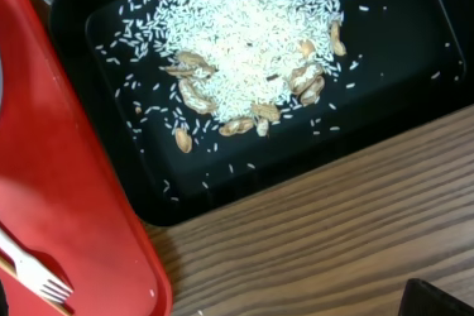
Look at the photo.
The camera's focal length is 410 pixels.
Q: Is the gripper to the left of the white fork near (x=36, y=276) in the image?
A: no
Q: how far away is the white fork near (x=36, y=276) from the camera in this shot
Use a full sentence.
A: From the lens, the white fork near (x=36, y=276) is about 35.1 cm away.
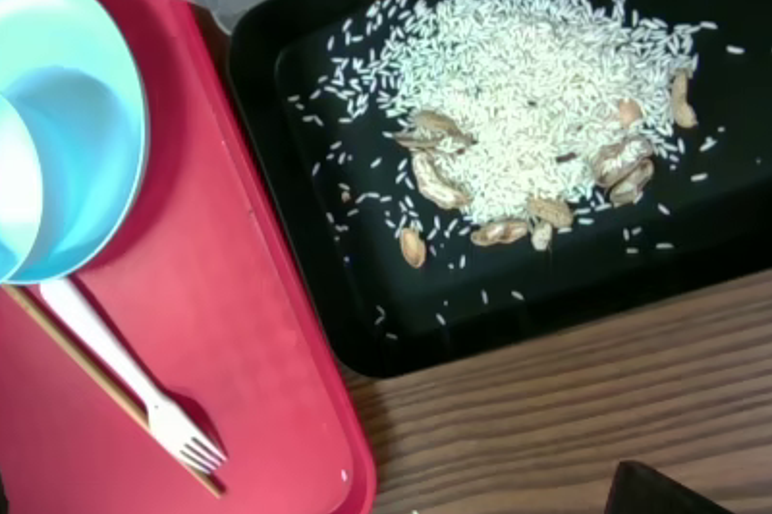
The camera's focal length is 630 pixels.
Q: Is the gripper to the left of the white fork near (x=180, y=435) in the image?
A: no
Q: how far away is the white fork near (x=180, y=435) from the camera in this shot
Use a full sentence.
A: From the lens, the white fork near (x=180, y=435) is about 36.9 cm away.
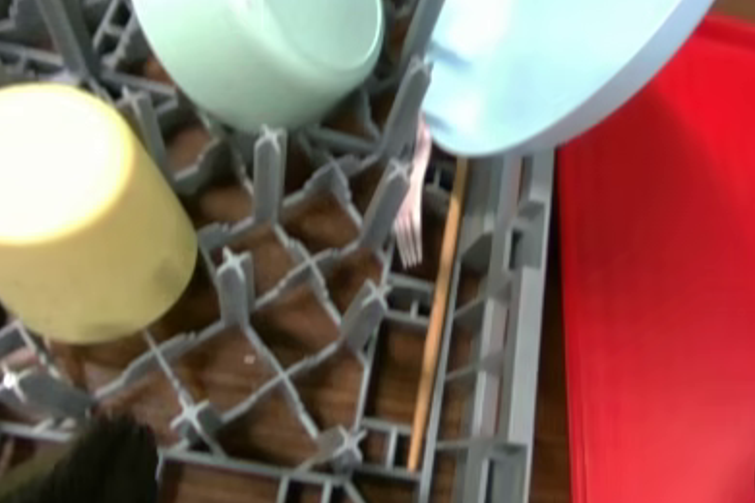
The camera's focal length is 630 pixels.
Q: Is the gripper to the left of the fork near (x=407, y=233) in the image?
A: no
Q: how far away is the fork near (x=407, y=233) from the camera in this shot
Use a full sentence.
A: From the lens, the fork near (x=407, y=233) is about 31.3 cm away.
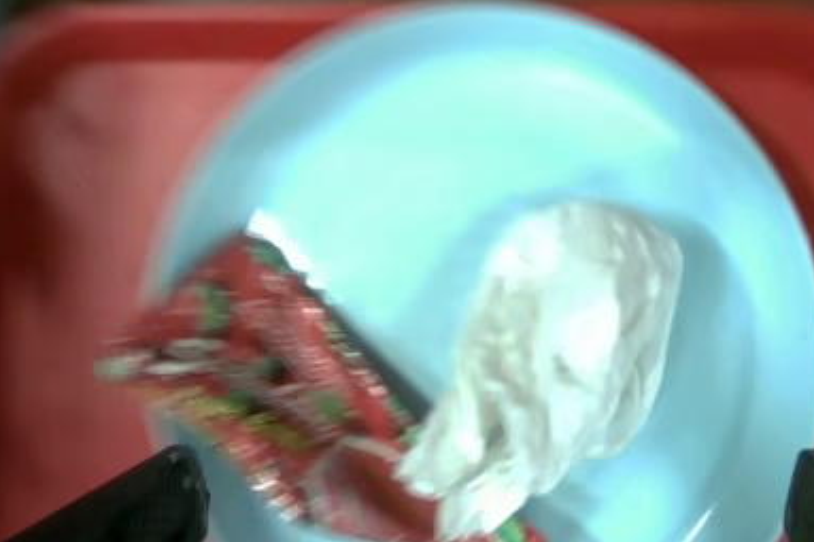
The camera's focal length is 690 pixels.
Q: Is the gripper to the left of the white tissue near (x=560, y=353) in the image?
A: yes
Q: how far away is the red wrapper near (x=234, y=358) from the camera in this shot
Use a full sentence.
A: From the lens, the red wrapper near (x=234, y=358) is about 19.9 cm away.
